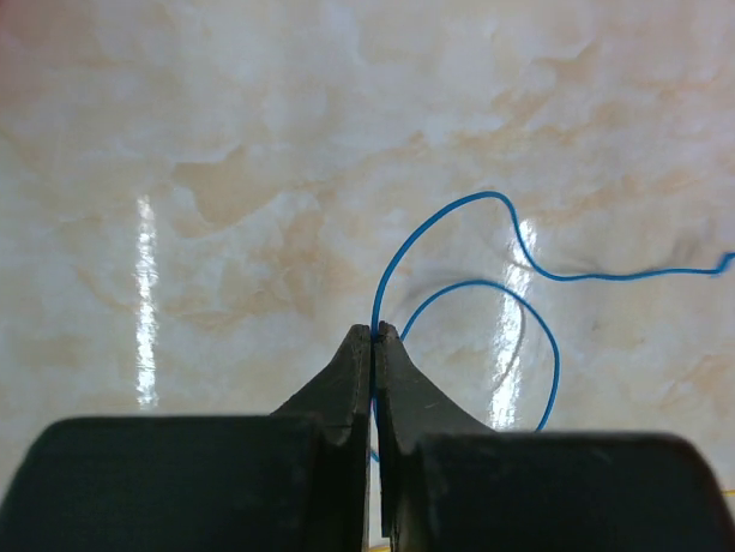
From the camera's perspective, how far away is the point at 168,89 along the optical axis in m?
0.181

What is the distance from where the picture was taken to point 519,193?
0.195m

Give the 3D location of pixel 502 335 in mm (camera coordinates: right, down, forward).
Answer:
(59, 26, 204)

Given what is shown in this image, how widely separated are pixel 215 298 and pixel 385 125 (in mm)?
99

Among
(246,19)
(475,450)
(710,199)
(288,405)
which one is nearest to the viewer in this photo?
(475,450)

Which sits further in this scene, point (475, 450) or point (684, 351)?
point (684, 351)

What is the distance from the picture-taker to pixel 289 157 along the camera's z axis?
187 mm

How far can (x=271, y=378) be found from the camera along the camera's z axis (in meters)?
0.201

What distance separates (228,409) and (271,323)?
0.140 ft

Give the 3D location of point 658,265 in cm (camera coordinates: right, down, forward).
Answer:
(12.9, -0.5, 20.4)

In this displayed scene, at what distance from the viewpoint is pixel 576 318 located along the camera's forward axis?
20.5cm

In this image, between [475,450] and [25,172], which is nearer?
[475,450]

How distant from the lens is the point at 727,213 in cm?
20.2

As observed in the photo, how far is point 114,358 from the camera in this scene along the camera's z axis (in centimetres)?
19.5

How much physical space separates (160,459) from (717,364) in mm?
254

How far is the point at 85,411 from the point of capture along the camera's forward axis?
19.8 cm

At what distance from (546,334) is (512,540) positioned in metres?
0.190

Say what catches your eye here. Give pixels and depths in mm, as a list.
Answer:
- table (222, 168): 186 mm
